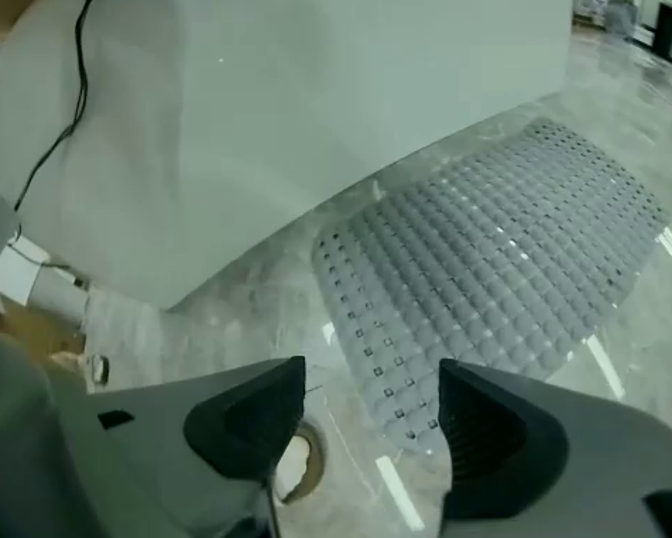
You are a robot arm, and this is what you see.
Query: Quick one: the point at 250,243 nearer the lens than the point at 376,74?
Result: no
Query: I'd like the distance from the camera to the point at 460,353.
Result: Around 22.8 cm.
Query: farther from camera: the point at 195,189 or the point at 373,81?
Result: The point at 195,189 is deeper.
Query: What's the camera's distance to the point at 353,175?
Result: 42.5 cm from the camera.
Query: How far is the point at 321,187 from me, looking through this camera?
Result: Approximately 42.8 cm.
